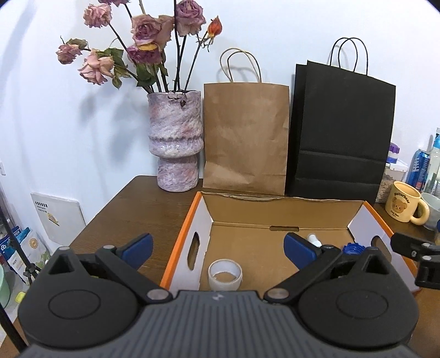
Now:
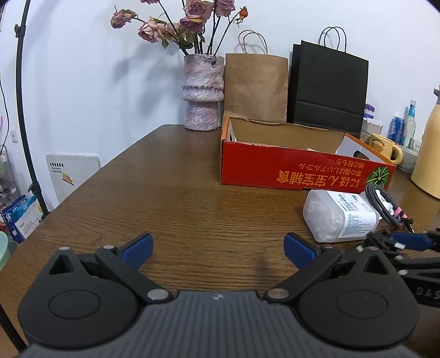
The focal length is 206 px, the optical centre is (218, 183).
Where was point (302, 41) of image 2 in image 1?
[309, 62]
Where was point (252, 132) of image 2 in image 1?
[234, 210]
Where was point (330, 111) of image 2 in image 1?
[344, 160]
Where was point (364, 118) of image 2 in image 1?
[387, 165]
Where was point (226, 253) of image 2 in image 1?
out of view
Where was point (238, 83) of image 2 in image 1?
[221, 124]
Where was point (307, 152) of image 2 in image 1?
hidden
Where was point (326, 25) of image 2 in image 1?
[339, 34]
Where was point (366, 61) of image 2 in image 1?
[393, 86]
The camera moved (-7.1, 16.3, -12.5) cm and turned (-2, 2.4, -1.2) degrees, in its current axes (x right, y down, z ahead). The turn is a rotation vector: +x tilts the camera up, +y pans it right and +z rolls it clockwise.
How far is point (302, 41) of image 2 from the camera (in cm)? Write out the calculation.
Same point in image 1: (309, 62)
Lens distortion: too large to triangulate
Depth: about 46.6 cm
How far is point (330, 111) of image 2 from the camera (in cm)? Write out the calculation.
Same point in image 1: (344, 160)
Lens distortion: too large to triangulate
Depth: about 54.5 cm
